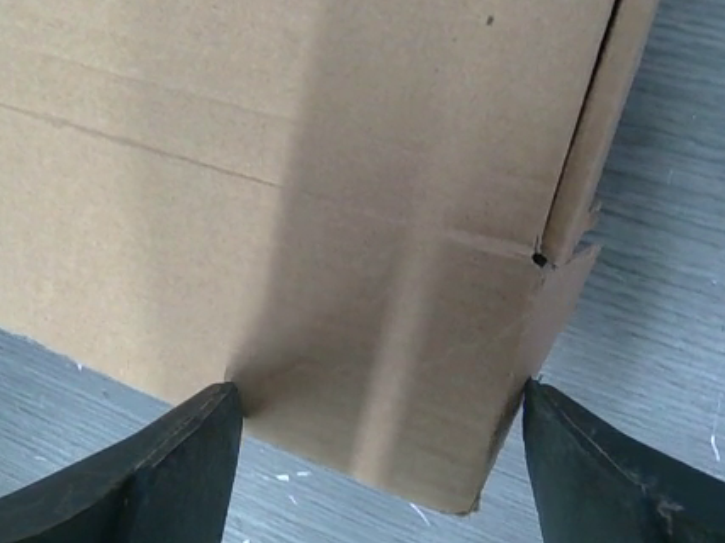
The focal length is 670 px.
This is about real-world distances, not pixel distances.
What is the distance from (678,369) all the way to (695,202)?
4.5 cm

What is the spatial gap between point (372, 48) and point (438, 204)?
0.030 metres

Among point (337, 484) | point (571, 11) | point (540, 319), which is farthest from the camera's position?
point (337, 484)

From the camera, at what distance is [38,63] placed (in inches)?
5.74

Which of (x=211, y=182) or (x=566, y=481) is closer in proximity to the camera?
(x=566, y=481)

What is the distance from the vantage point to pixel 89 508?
7.9 centimetres

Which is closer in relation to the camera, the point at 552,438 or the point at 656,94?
the point at 552,438

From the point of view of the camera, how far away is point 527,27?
11.1cm

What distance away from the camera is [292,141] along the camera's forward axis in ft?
0.424

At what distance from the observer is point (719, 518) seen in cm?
7.0

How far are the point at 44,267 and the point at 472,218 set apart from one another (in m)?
0.103

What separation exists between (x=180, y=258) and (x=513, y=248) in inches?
2.79

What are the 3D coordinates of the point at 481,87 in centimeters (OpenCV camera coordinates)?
(2.0, -3.1, 11.5)

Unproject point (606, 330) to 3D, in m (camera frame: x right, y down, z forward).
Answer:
(0.068, 0.016, 0.182)

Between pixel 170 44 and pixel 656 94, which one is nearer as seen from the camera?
pixel 170 44

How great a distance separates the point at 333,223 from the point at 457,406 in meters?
0.043

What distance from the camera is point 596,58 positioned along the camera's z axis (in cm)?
10.9

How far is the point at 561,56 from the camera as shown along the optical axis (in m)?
0.110

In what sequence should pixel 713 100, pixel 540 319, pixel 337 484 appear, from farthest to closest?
1. pixel 337 484
2. pixel 713 100
3. pixel 540 319

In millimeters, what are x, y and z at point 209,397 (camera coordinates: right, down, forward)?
(-31, 26, 134)

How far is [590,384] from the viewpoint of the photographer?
18.7cm

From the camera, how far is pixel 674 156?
0.541 feet

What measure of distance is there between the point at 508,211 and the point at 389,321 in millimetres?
32
